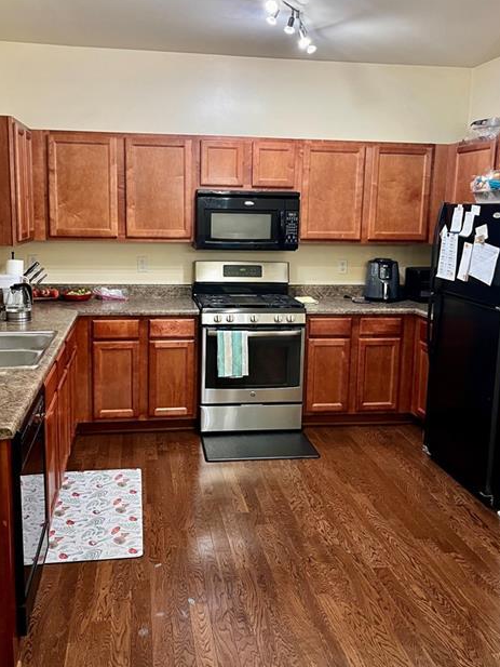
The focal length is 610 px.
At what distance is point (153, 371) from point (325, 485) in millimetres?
1386

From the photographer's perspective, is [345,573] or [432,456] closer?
[345,573]

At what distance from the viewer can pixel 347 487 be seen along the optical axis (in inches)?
140

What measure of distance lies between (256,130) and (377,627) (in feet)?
11.2

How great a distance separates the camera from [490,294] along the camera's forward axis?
3219 millimetres

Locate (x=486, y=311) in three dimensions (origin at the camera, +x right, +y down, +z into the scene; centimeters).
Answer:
(126, -12, 327)

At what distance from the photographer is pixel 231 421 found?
422 centimetres

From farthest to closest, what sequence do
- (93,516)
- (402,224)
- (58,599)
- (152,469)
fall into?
(402,224), (152,469), (93,516), (58,599)

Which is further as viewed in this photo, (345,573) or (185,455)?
(185,455)

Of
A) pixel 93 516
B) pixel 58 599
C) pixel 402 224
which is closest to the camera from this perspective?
pixel 58 599

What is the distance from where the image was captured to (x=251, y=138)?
4.24m

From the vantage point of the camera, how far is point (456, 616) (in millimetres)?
2458

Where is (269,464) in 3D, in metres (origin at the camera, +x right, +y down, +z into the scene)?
(0.12, 0.81, 3.82)

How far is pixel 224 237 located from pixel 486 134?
6.06 feet

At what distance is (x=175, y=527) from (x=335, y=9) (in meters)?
2.93

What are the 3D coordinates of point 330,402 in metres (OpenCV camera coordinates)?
(0.58, 0.50, 4.43)

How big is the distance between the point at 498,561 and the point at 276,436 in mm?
1741

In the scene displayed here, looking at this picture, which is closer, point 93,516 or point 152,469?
point 93,516

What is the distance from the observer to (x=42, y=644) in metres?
2.23

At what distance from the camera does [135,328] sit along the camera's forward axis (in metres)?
4.08

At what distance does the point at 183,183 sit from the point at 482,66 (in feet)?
7.96

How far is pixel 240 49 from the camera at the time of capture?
13.7 feet

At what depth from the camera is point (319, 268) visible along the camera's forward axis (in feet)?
15.8
